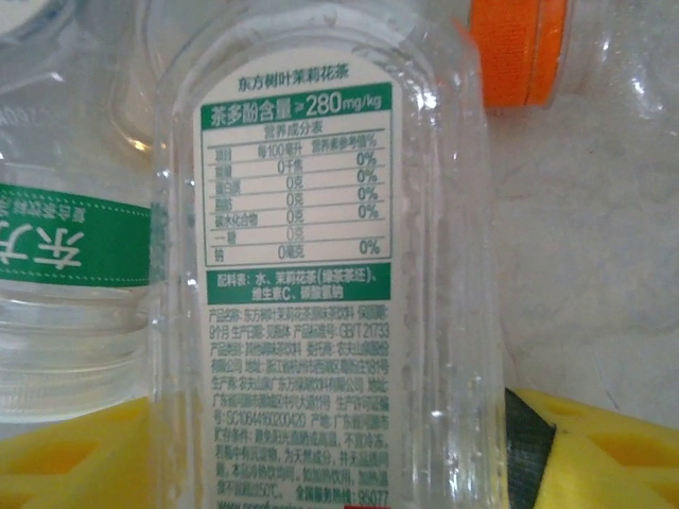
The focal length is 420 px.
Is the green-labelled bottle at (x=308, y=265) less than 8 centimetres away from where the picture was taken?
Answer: yep
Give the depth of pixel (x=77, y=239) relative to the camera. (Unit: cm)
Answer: 8.4 centimetres
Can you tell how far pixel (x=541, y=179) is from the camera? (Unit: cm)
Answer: 10.9 centimetres
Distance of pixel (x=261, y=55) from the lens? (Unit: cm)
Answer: 6.2 centimetres
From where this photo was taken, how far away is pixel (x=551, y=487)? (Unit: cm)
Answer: 6.9 centimetres
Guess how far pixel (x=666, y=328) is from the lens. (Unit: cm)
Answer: 10.2 centimetres
